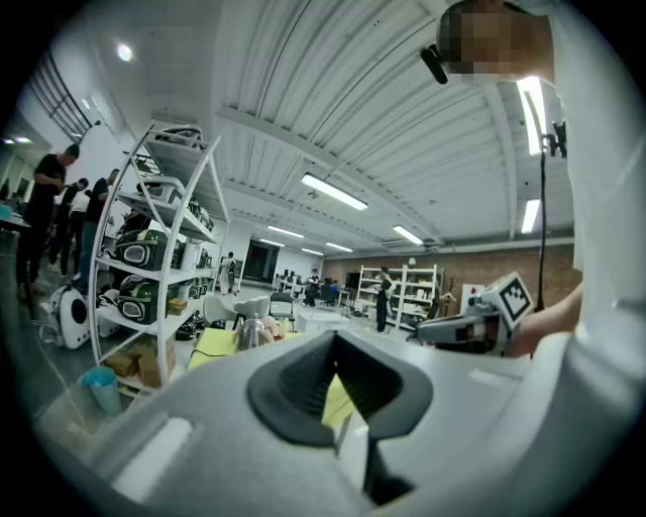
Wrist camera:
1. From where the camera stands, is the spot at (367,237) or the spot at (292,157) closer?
the spot at (292,157)
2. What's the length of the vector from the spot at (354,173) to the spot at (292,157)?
around 1.00 m
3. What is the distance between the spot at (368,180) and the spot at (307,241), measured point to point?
around 3.47 m
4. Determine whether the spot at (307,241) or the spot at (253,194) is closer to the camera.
the spot at (253,194)
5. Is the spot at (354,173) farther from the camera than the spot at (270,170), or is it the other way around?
the spot at (270,170)
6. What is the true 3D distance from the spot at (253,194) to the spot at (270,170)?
around 0.94 m
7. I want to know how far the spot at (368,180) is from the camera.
around 2.27 m
